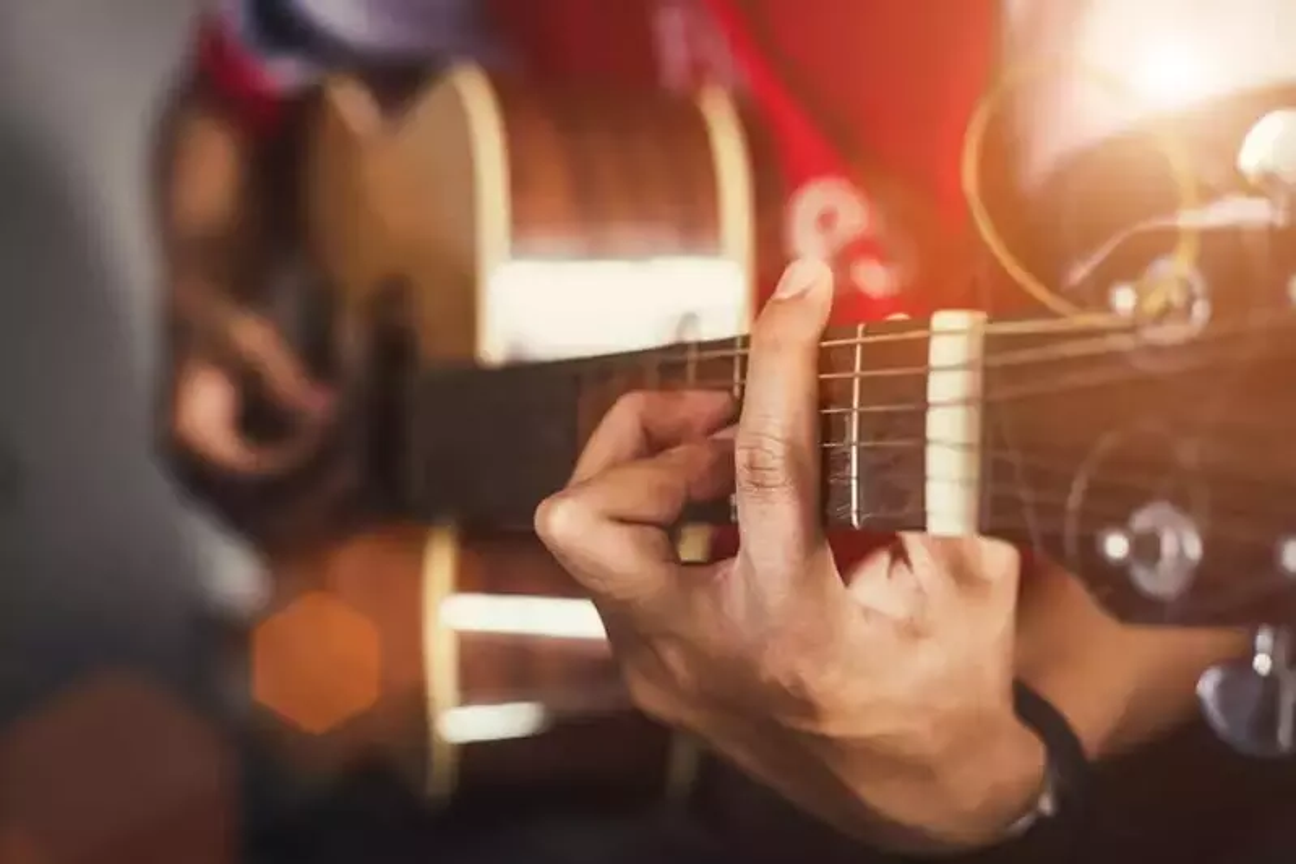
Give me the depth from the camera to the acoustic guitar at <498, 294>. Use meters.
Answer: 1.080 meters.
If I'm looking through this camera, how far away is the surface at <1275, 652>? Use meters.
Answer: 0.790 meters.
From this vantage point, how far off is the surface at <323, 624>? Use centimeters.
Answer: 123.7 centimeters.
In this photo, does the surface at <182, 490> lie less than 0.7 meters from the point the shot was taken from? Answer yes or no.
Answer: No.
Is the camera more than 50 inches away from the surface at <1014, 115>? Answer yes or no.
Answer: No.
